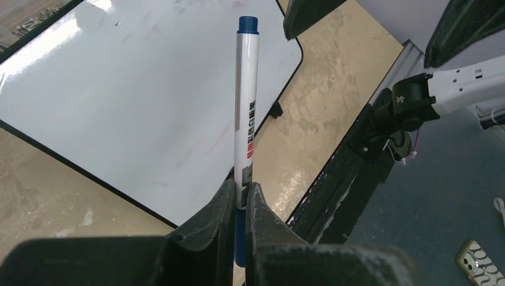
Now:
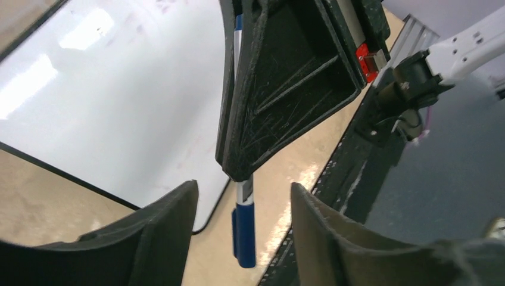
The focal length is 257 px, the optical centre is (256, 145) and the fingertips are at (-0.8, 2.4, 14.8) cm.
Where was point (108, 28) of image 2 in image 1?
[126, 24]
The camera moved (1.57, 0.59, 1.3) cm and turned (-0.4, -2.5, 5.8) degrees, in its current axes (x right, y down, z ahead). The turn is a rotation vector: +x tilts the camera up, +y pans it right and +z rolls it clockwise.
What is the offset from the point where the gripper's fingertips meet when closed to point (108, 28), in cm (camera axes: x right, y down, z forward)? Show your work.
In image 1: (126, 24)
Lens distortion: small
With the camera's turn undone = (126, 24) rotated by (0.4, 2.5, -5.8) degrees = (128, 37)
Shift in x = 128 - 108 = 20 px
Pixels from centre = 128 - 256 = -128 px
Depth = (focal length * move right - pixels from centre * move ahead) / shift = (257 * 1.57 - (-128) * 1.3) / 20 = (403.49 - (-166.4)) / 20 = 569.89 / 20 = 28.5 cm
Right of the camera: about -16.7 cm
Down from the camera: about -13.1 cm
Offset = (right, down, depth) - fingertips = (-16.7, -13.1, 28.5) - (-0.8, 2.4, 14.8) = (-15.9, -15.5, 13.7) cm
Between the fingers? no
